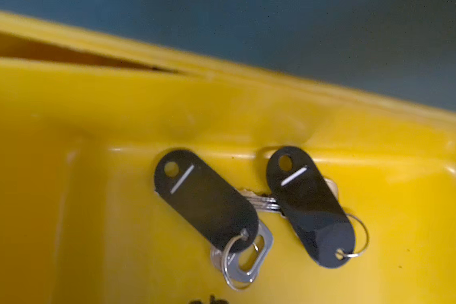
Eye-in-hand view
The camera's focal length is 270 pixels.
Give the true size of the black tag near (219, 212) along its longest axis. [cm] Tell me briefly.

around 4.9 centimetres

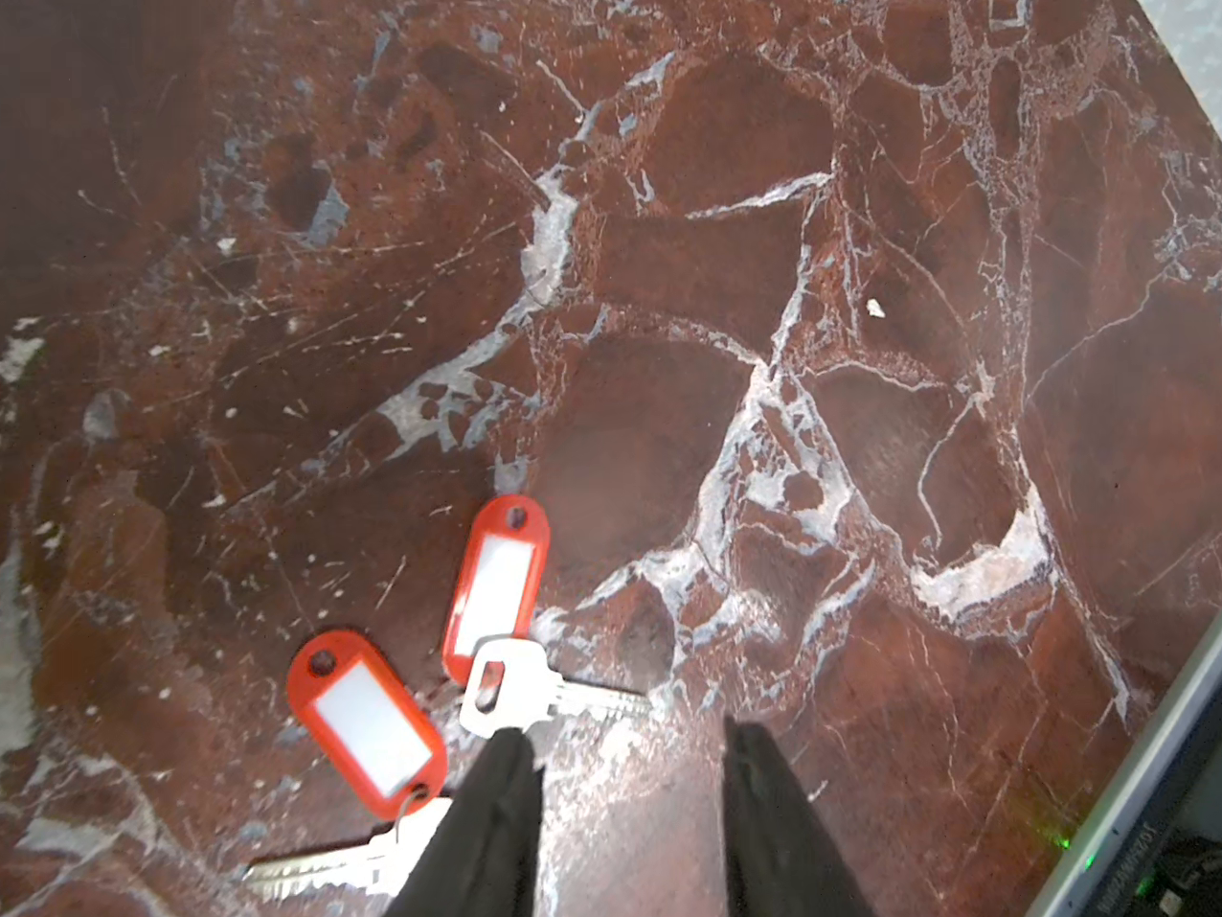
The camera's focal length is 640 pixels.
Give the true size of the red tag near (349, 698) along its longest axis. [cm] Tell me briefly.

around 4.8 centimetres

